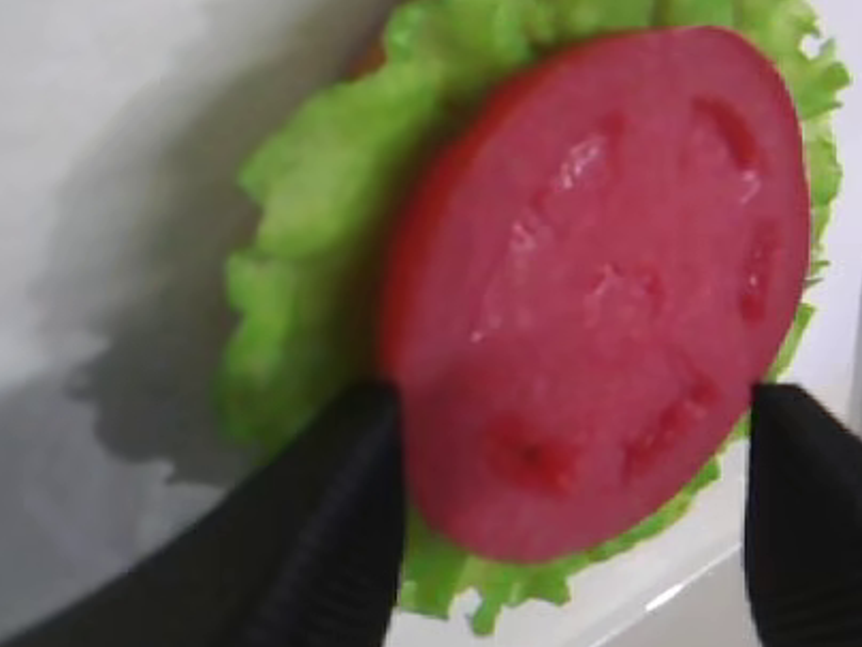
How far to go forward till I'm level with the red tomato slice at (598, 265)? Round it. About 3 centimetres
